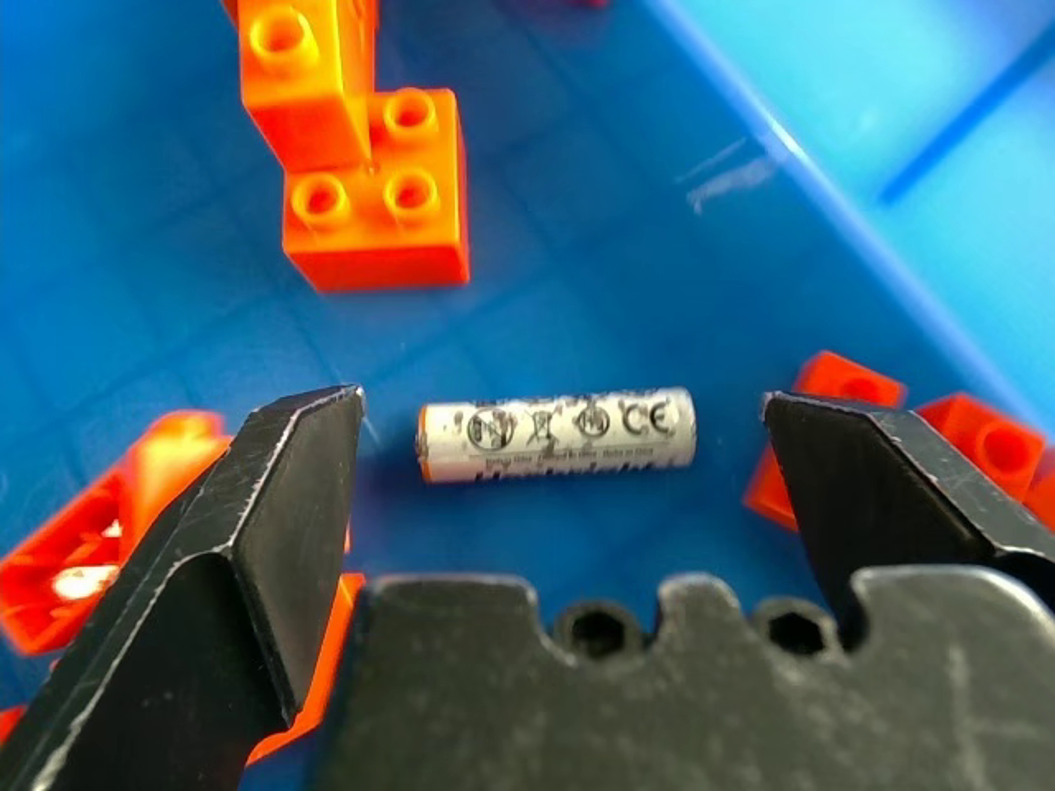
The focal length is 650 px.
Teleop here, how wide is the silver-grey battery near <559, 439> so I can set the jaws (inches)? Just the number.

0.5

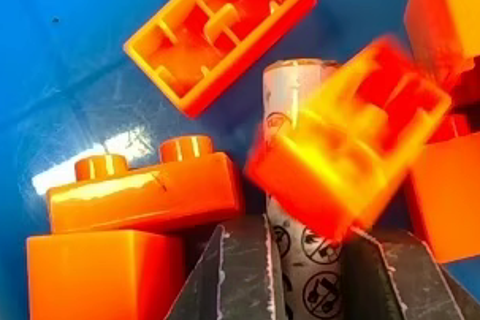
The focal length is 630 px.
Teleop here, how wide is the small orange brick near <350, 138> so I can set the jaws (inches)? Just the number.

0.6

